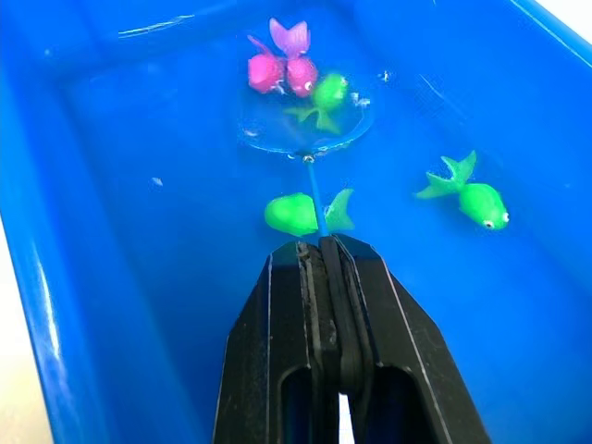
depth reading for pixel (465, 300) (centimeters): 14.1
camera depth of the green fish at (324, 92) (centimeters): 17.1
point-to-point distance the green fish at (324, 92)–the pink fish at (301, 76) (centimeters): 1.3
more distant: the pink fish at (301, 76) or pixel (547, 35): pink fish at (301, 76)
